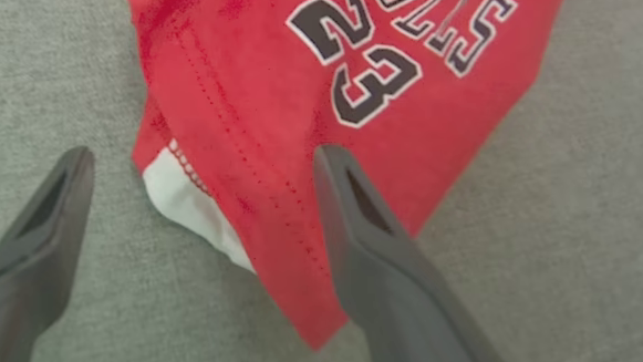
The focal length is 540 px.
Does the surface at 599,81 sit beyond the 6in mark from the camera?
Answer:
yes
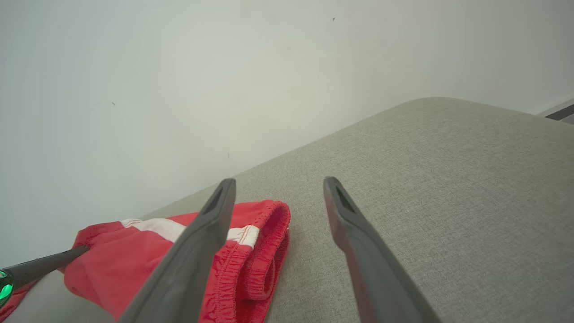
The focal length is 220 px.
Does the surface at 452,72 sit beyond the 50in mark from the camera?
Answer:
no
